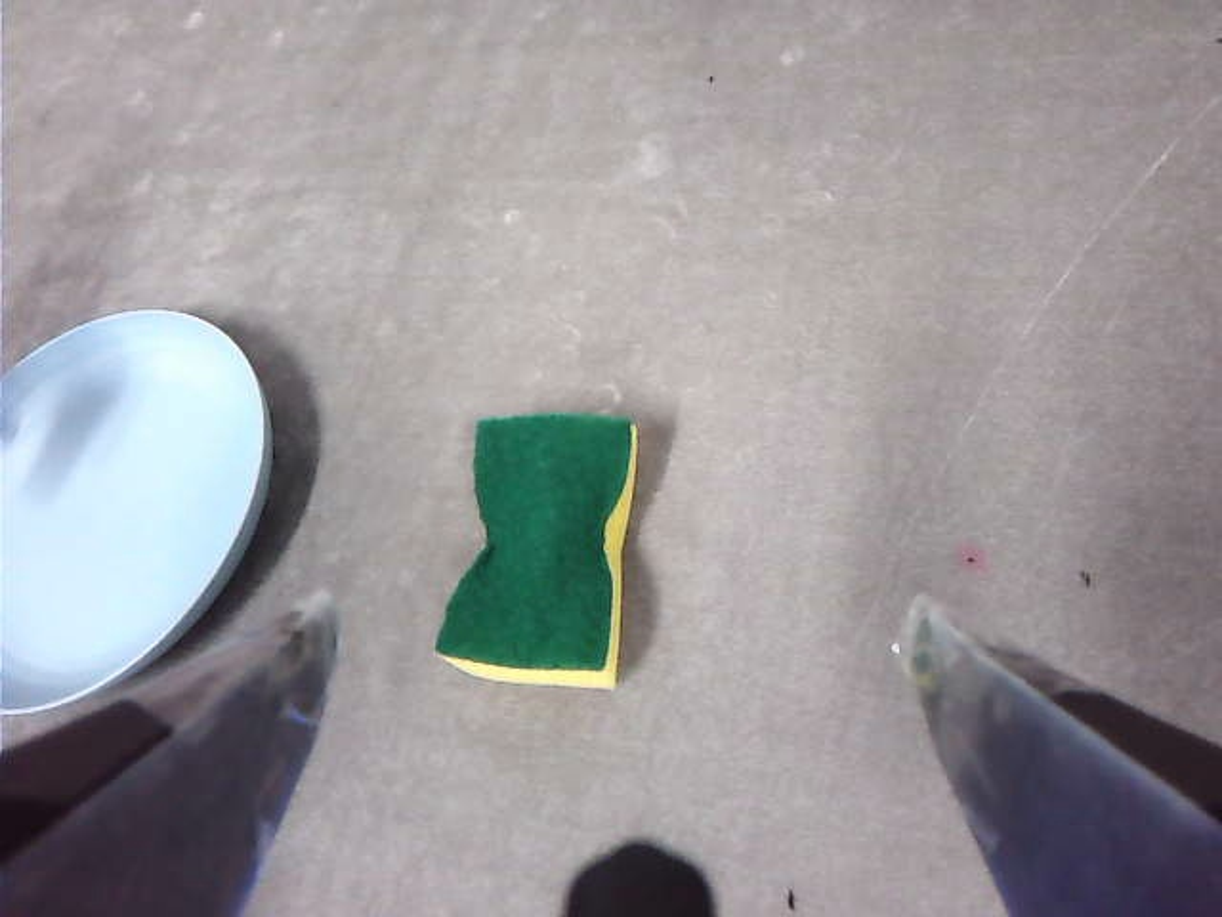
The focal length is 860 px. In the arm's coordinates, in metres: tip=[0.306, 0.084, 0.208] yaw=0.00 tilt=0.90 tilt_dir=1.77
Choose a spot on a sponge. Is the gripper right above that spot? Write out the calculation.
Sponge: pixel (531, 612)
Going straight down, the gripper lands at: (749, 795)
Error right in the picture ≈ -0.072 m
Error up in the picture ≈ 0.058 m
Picture right, in the arm's axes = (cos(yaw), sin(yaw)) = (cos(0.00), sin(0.00)) = (1.000, 0.000)
Picture up, in the arm's axes = (-sin(yaw), cos(yaw)) = (0.000, 1.000)
Move = error right · picture right + error up · picture up = -0.072 · (1.000, 0.000) + 0.058 · (0.000, 1.000) = (-0.072, 0.058) m
Target = tip + move = (0.306, 0.084) + (-0.072, 0.058) = (0.234, 0.142) m
Length of the move = √((-0.072)² + 0.058²) = 0.092 m
Lined up (within 0.02 m)? 0.092 ≥ 0.02, so no
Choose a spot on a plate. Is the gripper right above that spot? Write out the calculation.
Plate: pixel (134, 419)
Going straight down, the gripper lands at: (749, 795)
Error right in the picture ≈ -0.295 m
Error up in the picture ≈ 0.179 m
Picture right, in the arm's axes = (cos(yaw), sin(yaw)) = (cos(0.00), sin(0.00)) = (1.000, 0.000)
Picture up, in the arm's axes = (-sin(yaw), cos(yaw)) = (0.000, 1.000)
Move = error right · picture right + error up · picture up = -0.295 · (1.000, 0.000) + 0.179 · (0.000, 1.000) = (-0.295, 0.179) m
Target = tip + move = (0.306, 0.084) + (-0.295, 0.179) = (0.011, 0.263) m
Length of the move = √((-0.295)² + 0.179²) = 0.345 m
Lined up (within 0.02 m)? 0.345 ≥ 0.02, so no
